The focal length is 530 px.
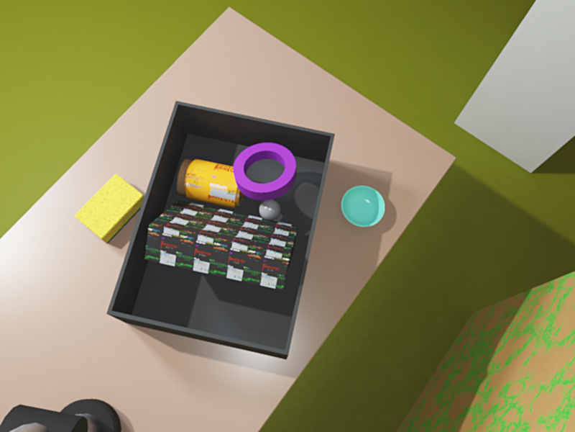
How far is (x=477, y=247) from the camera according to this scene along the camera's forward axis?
6.006 feet

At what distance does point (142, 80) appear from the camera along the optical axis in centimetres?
200.3

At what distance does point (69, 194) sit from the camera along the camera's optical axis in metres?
1.045

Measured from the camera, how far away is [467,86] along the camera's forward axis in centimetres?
203.3

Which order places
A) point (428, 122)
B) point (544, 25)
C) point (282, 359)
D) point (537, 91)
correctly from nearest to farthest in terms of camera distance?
1. point (282, 359)
2. point (544, 25)
3. point (537, 91)
4. point (428, 122)

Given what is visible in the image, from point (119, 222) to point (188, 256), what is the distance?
212 mm

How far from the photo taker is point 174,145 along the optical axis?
1.011m

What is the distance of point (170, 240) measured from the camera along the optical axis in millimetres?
860

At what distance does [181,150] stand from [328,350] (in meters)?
0.917

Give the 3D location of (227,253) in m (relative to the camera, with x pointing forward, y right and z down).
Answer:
(0.856, -0.097, 0.060)

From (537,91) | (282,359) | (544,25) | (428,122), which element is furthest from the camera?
(428,122)

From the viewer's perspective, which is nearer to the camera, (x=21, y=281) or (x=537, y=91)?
(x=21, y=281)

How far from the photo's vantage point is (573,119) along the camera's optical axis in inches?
62.67

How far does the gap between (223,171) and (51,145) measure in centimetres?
119.0

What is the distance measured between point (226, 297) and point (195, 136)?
13.29 inches

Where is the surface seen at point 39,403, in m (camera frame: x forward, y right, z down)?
(0.922, -0.431, 0.325)

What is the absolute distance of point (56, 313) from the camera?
97.1cm

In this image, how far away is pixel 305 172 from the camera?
3.508 ft

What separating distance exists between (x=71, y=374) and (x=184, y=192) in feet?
1.240

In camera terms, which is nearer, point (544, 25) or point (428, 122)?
point (544, 25)

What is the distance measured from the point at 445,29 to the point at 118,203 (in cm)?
162.7

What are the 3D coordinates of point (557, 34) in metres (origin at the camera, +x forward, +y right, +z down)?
(1.399, 0.711, -0.478)
